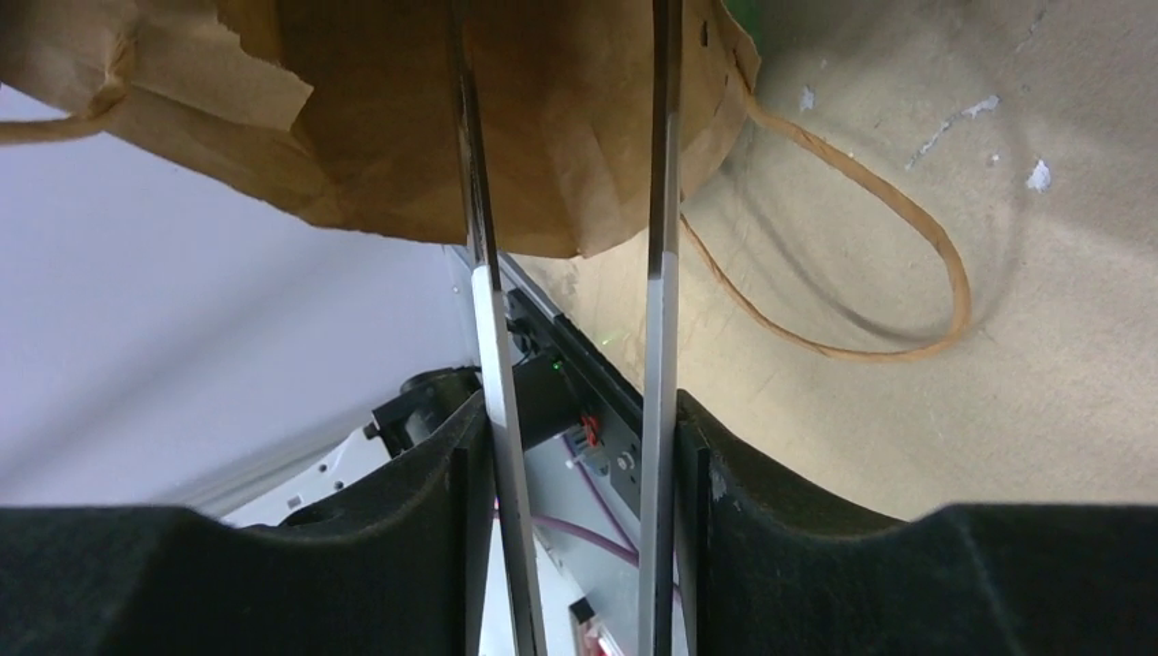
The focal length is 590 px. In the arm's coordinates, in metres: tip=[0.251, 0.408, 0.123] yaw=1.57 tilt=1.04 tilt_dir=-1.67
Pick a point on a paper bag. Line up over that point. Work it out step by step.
Paper bag: at (287, 94)
Where the gripper would land: (878, 259)
Gap right in the picture ≈ -0.082 m
Gap up in the picture ≈ 0.056 m
Picture right, in the arm's axes = (cos(yaw), sin(yaw)) = (cos(1.57), sin(1.57)) = (0.001, 1.000)
Picture up, in the arm's axes = (-sin(yaw), cos(yaw)) = (-1.000, 0.001)
Move = gap right * picture right + gap up * picture up = -0.082 * (0.001, 1.000) + 0.056 * (-1.000, 0.001) = (-0.056, -0.082) m
New position = tip + move = (0.251, 0.408) + (-0.056, -0.082) = (0.195, 0.326) m
Length of the move = sqrt((-0.056)^2 + (-0.082)^2) = 0.099 m
Lined up before moving (within 0.02 m)? 0.099 >= 0.02, so no
